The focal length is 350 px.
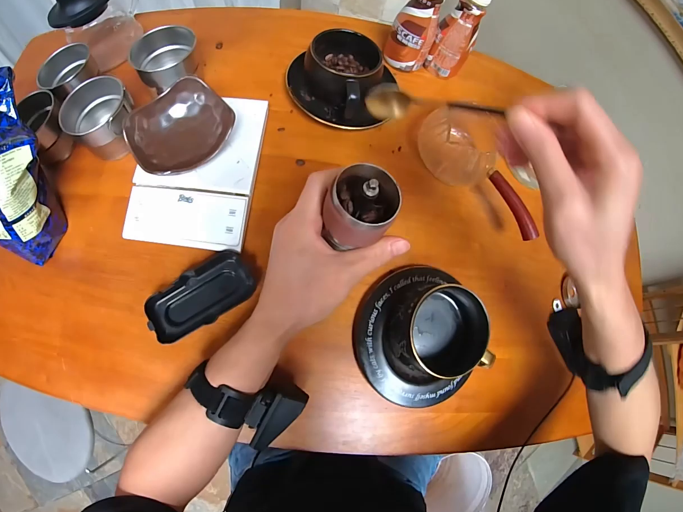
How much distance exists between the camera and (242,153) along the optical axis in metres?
0.343

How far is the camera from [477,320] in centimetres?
33.0

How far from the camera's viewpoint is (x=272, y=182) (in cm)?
37.3

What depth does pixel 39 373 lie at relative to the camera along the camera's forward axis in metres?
0.271

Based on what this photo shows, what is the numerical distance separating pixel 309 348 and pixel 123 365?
0.656 ft

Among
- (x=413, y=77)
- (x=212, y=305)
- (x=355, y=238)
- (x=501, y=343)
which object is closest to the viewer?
(x=355, y=238)

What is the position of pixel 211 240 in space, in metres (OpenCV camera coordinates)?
(-0.128, -0.016, 0.326)

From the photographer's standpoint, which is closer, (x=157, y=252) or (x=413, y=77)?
(x=157, y=252)

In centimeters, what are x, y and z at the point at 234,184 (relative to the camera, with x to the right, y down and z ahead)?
(-10.6, -7.4, 33.5)

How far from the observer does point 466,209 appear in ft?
1.350

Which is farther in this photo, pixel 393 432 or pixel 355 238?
pixel 393 432

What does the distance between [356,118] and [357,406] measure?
1.064ft

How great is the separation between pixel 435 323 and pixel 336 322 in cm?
10.5

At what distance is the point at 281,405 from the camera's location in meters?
0.279

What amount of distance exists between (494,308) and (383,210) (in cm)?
22.5

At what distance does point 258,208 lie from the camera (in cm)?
36.4

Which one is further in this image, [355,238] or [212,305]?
[212,305]

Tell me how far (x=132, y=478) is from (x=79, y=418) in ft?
1.415

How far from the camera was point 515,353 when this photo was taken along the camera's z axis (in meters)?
0.385

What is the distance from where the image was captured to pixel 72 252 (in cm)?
31.2

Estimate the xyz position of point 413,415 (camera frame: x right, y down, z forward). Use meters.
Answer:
(0.086, 0.172, 0.348)

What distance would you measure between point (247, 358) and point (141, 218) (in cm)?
18.8

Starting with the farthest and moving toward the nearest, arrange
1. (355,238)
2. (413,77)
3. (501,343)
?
(413,77)
(501,343)
(355,238)
